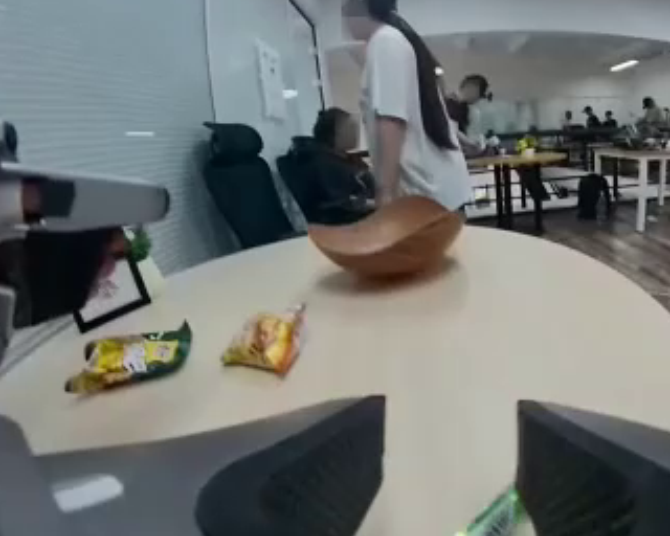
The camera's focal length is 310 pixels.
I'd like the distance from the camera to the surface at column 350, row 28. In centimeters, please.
The camera is 106.0 centimeters from the surface at column 350, row 28.
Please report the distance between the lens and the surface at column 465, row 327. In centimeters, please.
The camera is 30.1 centimeters from the surface at column 465, row 327.
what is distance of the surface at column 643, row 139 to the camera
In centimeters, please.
The camera is 171.2 centimeters from the surface at column 643, row 139.
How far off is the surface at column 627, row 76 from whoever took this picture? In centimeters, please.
The surface at column 627, row 76 sits about 253.2 centimeters away.
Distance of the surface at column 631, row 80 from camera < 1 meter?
No.
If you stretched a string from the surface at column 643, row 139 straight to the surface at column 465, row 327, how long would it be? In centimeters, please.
I'd say 304.9 centimeters.
